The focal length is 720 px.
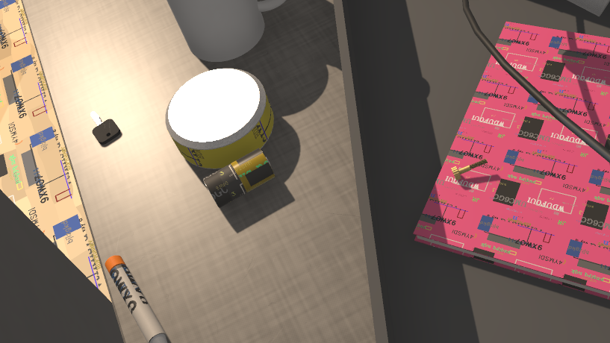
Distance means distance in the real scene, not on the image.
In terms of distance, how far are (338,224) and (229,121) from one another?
0.120 metres

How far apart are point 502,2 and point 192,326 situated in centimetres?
37.4

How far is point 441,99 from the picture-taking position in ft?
1.890

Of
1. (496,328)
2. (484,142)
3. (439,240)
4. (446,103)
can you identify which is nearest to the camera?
(496,328)

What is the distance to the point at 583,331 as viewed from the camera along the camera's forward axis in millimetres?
448

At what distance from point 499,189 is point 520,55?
0.127 m

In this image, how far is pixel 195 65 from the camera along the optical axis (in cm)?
66.3

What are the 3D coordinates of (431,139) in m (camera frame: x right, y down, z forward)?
(0.097, -0.024, 0.555)

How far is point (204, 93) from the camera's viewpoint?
0.590 m

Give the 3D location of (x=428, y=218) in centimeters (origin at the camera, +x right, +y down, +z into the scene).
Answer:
(8.6, 3.3, 50.4)

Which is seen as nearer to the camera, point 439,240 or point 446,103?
point 439,240

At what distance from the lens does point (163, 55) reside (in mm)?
680

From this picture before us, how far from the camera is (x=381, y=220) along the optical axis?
0.523 meters

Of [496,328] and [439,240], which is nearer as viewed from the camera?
[496,328]

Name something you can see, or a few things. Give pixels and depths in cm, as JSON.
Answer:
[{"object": "bolt", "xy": [467, 168], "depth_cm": 51.2}, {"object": "battery", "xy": [239, 177], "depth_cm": 54.7}, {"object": "marker", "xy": [138, 306], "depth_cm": 51.2}, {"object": "can", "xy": [219, 117], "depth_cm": 57.1}]

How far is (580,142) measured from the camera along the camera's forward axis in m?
0.515

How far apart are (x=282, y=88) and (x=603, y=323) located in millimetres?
316

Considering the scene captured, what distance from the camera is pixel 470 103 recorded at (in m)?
0.555
